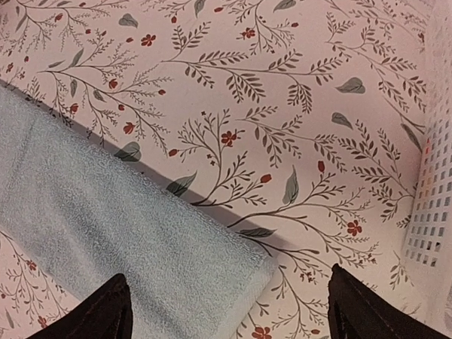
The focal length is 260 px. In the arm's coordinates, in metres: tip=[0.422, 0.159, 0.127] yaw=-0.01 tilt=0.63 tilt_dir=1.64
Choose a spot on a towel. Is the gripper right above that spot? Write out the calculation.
Towel: pixel (83, 214)
Spot straight below the gripper: (238, 245)
Offset right in the image ≈ -0.147 m
Offset up in the image ≈ 0.025 m
Image right, in the arm's axes = (cos(yaw), sin(yaw)) = (cos(-0.01), sin(-0.01)) = (1.000, -0.010)
Image up, in the arm's axes = (-sin(yaw), cos(yaw)) = (0.010, 1.000)
Move = offset right * image right + offset up * image up = -0.147 * (1.000, -0.010) + 0.025 * (0.010, 1.000) = (-0.147, 0.026) m
Target = tip + move = (0.422, 0.159) + (-0.147, 0.026) = (0.275, 0.185) m
Length of the move = sqrt((-0.147)^2 + 0.026^2) = 0.149 m
Lined up (within 0.02 m)? 0.149 >= 0.02, so no
